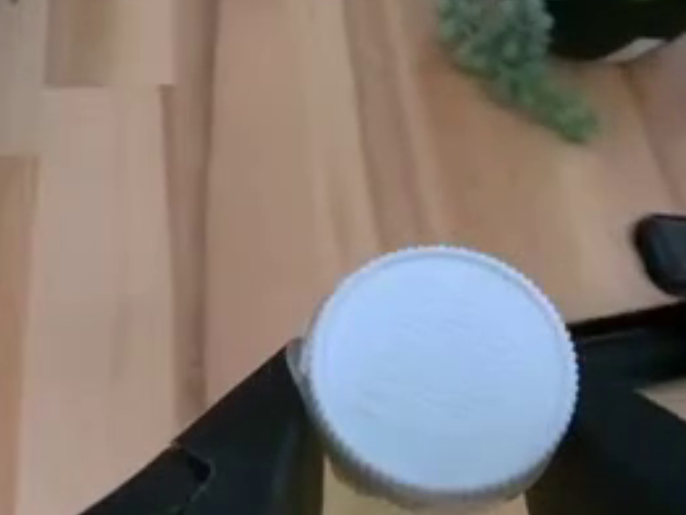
Input: How far does pixel (508,201) lie from the point of view of this shot?
Output: 12.0 inches.
Input: Is pixel (101,179) nearer than 20 inches to the camera or not? Return a boolean.
Output: True
Input: Camera distance of pixel (222,363)?
Output: 10.3 inches.
Input: How far off is pixel (637,497) from whoever took this picture?
Output: 2.8 inches.
Input: Estimate depth: pixel (316,143).
Output: 12.1 inches.
Input: How far away from the viewer does pixel (201,198) sit?
Output: 11.4 inches.
Input: What depth does the camera see pixel (637,143) at?
Output: 12.8 inches.
Input: Can you estimate how far pixel (222,363) is from pixel (637,497)?
Output: 7.9 inches.
